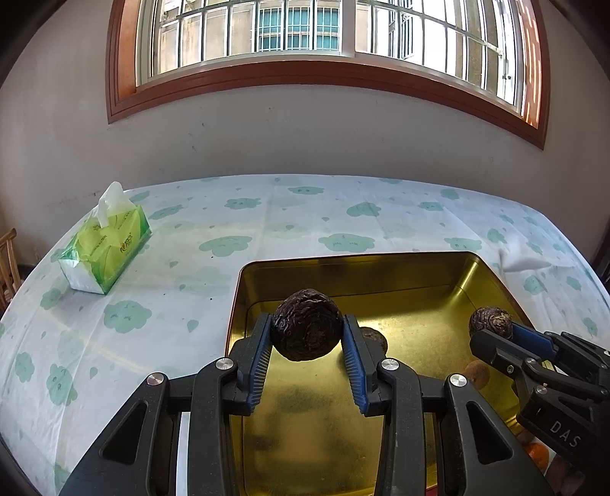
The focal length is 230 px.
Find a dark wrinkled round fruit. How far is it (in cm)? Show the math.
Pixel: (307, 324)
Edges: (278, 351), (334, 302)
Size in the image = √((334 - 278)² + (351 - 302)²) = 74 px
Physical size ≈ 3.7 cm
Depth = focal length · physical size / size in the image = 230 · 3.7 / 74 = 11.5 cm
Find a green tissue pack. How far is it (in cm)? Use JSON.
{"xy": [105, 252], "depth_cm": 20.5}
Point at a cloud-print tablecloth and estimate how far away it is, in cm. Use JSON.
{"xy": [290, 225], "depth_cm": 33.2}
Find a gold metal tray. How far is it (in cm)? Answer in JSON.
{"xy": [419, 267], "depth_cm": 21.2}
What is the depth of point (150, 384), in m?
0.06
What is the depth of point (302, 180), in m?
0.47
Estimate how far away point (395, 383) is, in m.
0.07
